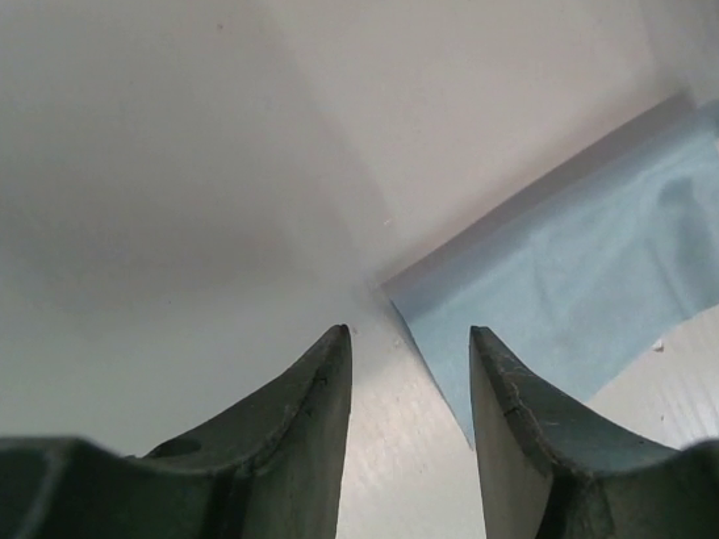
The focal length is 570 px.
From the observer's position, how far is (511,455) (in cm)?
7.9

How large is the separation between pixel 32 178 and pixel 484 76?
133 mm

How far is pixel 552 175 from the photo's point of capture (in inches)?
7.42

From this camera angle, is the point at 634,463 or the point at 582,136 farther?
the point at 582,136

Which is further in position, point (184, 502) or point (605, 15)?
point (605, 15)

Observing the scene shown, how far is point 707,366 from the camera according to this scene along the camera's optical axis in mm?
210

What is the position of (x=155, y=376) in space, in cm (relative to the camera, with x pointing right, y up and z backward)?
(-5.7, -3.0, -16.6)

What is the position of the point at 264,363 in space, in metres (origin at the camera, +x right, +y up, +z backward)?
(-0.028, -0.028, -0.172)

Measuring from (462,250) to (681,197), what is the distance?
3.59 inches

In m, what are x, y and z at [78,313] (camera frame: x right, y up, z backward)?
(-0.075, -0.012, -0.160)

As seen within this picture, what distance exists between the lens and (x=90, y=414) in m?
0.163

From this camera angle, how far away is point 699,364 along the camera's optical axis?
20.9 cm

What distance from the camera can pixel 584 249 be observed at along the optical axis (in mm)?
193

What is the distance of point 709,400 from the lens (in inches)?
8.33

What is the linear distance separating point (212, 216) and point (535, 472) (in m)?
0.126

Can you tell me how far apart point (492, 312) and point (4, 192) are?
5.63 inches

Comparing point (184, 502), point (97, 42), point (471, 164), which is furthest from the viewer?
point (471, 164)

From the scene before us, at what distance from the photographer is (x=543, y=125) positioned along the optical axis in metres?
0.186

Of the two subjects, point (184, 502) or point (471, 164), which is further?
point (471, 164)

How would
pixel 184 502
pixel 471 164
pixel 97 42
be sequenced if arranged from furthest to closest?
pixel 471 164 → pixel 97 42 → pixel 184 502

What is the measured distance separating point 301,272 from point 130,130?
60mm

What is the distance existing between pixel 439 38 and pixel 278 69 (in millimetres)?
51

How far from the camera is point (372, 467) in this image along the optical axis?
182mm
